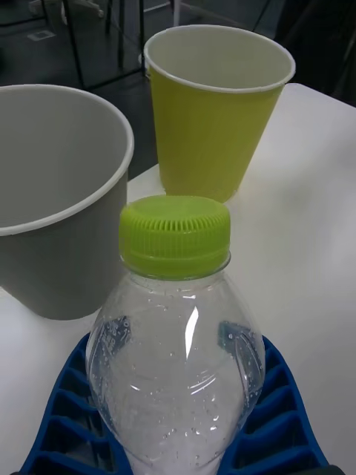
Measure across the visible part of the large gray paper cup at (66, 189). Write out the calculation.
Actual size ≈ 27.9 cm
Opposite edges: (66, 87), (66, 318)
Apparent size = 318 - 87 = 231 px
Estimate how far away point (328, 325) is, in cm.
41.7
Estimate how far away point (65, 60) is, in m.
2.27
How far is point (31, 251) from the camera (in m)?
0.23
